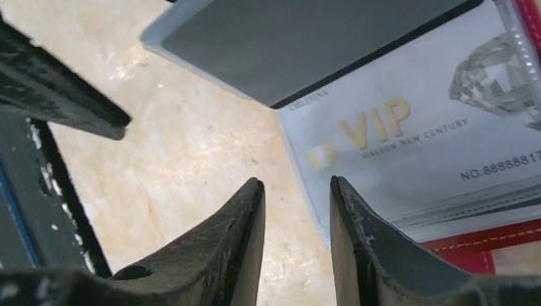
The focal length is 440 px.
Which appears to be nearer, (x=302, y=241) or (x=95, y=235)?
(x=302, y=241)

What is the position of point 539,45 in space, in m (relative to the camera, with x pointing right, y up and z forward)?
(0.082, 0.033, 0.126)

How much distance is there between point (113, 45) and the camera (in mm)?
245

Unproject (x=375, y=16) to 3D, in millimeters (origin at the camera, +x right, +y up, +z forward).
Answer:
(31, 40, 125)

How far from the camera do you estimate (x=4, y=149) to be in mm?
341

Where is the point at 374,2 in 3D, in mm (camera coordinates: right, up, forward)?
(29, 42, 120)

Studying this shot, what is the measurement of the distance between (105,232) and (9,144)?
0.11 meters

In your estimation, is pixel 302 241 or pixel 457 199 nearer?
pixel 457 199

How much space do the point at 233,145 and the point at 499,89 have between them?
124 mm

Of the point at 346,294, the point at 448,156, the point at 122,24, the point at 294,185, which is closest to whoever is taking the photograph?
the point at 346,294

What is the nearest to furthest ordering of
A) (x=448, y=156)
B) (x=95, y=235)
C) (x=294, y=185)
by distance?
(x=448, y=156) < (x=294, y=185) < (x=95, y=235)

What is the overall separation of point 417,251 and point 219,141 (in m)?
0.14

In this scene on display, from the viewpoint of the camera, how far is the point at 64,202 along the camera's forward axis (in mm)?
314

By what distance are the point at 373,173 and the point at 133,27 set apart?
5.95 inches

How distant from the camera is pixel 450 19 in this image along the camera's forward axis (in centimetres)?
12.3

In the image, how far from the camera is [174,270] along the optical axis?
0.08 metres

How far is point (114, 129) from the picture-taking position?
0.11 metres

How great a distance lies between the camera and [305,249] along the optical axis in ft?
0.67

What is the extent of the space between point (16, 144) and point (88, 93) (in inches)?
10.50

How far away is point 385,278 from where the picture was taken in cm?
7.0

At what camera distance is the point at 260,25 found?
0.428 feet

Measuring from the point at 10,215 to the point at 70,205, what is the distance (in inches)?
2.75

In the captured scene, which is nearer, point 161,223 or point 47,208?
point 161,223
